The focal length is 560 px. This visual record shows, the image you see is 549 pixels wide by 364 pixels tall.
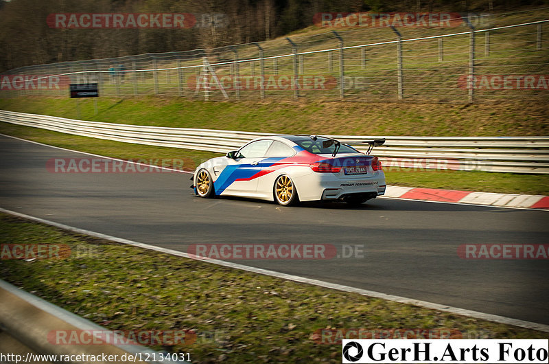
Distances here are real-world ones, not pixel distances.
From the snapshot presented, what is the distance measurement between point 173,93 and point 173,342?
31.7 m

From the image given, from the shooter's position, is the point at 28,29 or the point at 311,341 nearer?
the point at 311,341

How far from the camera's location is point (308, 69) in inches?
1133

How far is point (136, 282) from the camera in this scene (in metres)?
5.80

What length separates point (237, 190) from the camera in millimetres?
12000

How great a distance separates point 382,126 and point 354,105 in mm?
3029

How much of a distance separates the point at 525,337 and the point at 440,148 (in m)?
13.3

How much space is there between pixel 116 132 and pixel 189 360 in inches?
1065

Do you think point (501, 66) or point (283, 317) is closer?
point (283, 317)

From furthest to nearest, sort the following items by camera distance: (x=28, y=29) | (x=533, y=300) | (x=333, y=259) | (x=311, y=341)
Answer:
1. (x=28, y=29)
2. (x=333, y=259)
3. (x=533, y=300)
4. (x=311, y=341)

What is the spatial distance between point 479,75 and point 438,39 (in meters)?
6.60

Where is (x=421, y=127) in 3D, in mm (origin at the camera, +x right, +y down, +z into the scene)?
(5245, -1953, 20109)

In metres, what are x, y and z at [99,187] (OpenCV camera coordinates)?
(-4.55, 0.13, 14.64)

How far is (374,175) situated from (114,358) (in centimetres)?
825

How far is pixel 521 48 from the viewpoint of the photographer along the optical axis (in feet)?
87.1

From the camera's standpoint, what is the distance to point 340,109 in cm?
2422

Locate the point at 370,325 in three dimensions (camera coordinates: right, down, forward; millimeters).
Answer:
(742, 1107, 4324)

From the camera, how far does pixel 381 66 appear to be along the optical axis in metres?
27.9

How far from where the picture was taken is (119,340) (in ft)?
11.4

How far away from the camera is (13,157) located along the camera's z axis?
2264 cm

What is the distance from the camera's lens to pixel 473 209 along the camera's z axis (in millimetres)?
10500

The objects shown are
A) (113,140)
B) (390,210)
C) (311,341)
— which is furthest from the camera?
(113,140)
